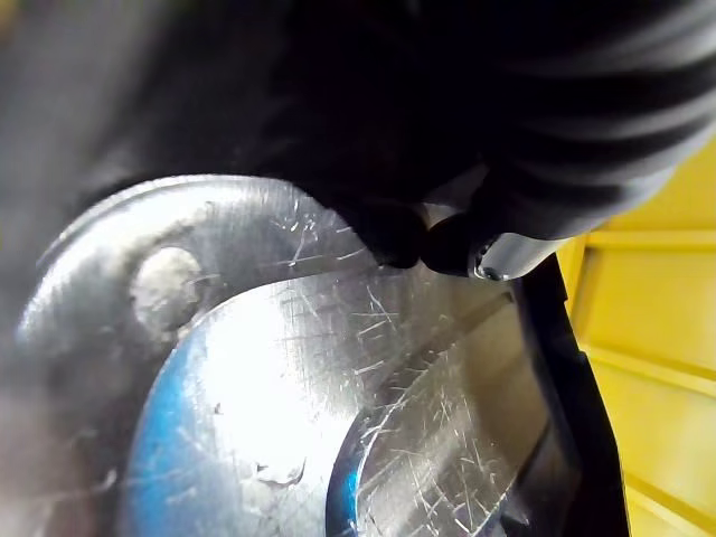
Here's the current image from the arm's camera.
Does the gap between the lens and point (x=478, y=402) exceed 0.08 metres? yep
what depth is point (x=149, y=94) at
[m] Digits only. 0.063
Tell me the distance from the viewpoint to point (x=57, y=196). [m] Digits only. 0.062
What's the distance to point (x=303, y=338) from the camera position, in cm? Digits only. 8.7
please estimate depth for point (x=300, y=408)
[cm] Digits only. 8.5
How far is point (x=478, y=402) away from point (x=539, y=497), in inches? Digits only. 1.9
